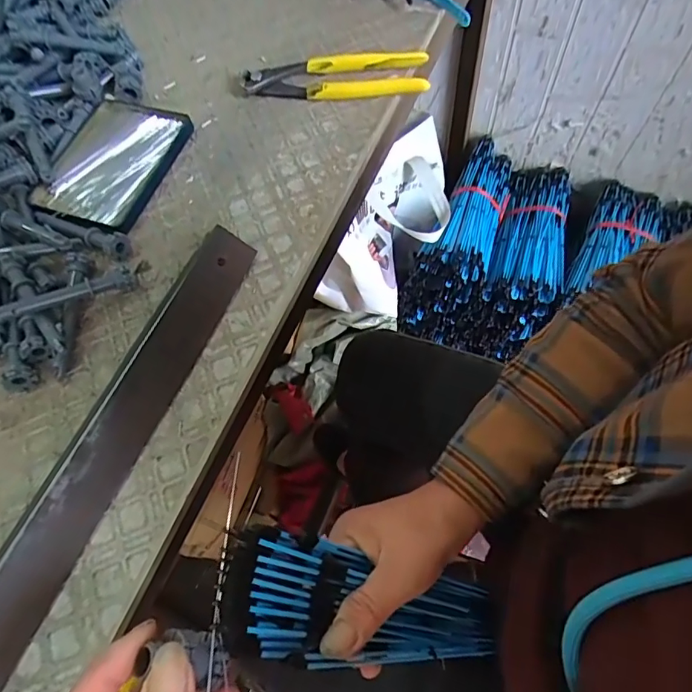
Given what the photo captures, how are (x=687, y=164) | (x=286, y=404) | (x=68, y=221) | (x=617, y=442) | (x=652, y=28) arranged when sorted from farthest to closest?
(x=286, y=404), (x=687, y=164), (x=652, y=28), (x=68, y=221), (x=617, y=442)

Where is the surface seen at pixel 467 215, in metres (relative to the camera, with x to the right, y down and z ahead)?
(0.202, -0.216, 0.789)

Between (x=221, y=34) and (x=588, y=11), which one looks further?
(x=588, y=11)

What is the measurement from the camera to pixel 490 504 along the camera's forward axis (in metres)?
0.297

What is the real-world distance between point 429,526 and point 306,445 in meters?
0.705

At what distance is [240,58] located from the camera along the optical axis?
45.4 centimetres

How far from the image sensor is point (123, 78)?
1.407 feet

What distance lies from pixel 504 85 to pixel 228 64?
53.8 centimetres

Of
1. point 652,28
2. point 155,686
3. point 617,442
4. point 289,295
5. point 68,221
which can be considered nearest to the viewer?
point 155,686

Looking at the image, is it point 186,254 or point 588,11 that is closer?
point 186,254

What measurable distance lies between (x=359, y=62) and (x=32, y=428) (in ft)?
1.310

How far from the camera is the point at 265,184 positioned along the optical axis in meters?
0.393

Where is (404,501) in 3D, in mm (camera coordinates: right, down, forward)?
(37, 99, 302)

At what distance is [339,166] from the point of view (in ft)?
1.293

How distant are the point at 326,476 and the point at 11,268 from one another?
0.754m

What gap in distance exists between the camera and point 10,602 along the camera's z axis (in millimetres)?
263

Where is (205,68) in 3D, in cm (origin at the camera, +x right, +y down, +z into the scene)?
(-13.5, -26.7, 45.9)

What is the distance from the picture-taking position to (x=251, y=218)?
0.381 meters

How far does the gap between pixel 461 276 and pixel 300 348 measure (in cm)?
34.8

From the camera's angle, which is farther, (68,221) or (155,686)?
(68,221)

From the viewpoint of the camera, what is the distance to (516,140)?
34.10 inches

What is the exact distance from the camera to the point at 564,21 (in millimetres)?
659

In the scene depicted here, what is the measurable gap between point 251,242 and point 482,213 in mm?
544
